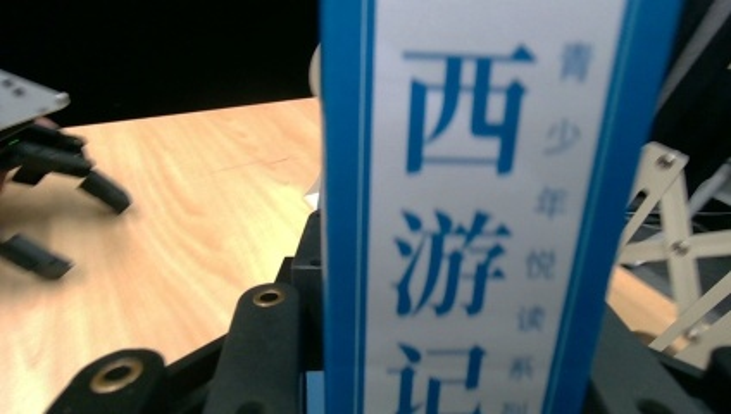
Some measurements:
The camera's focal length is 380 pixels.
point column 254, row 218 camera distance: 362mm
point column 19, row 150 camera distance: 282mm
point column 261, row 340 camera distance: 67mm
point column 383, row 244 camera distance: 50mm
point column 538, row 40 camera distance: 41mm
point column 183, row 395 camera distance: 69mm
